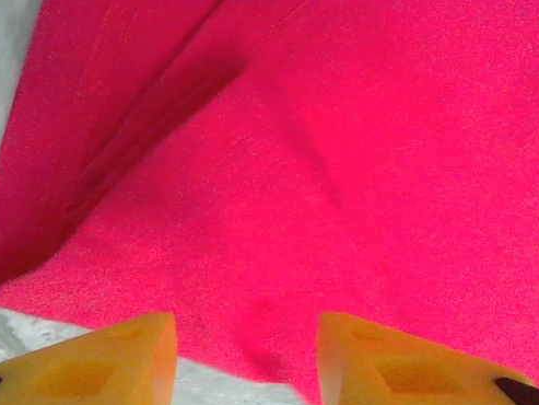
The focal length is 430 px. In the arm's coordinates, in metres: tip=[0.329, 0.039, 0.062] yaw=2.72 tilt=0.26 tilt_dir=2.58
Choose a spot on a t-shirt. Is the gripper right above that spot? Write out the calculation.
T-shirt: at (344, 130)
Spot straight below the gripper: (206, 218)
Offset right in the picture ~ 0.044 m
Offset up in the picture ~ 0.024 m
Picture right, in the arm's axes = (cos(yaw), sin(yaw)) = (cos(2.72), sin(2.72)) = (-0.912, 0.409)
Picture up, in the arm's axes = (-sin(yaw), cos(yaw)) = (-0.409, -0.912)
Move = offset right * picture right + offset up * picture up = 0.044 * (-0.912, 0.409) + 0.024 * (-0.409, -0.912) = (-0.050, -0.004) m
New position = tip + move = (0.329, 0.039) + (-0.050, -0.004) = (0.279, 0.035) m
Distance to move = sqrt((-0.050)**2 + (-0.004)**2) = 0.050 m
Lined up (within 0.02 m)? 0.050 >= 0.02, so no
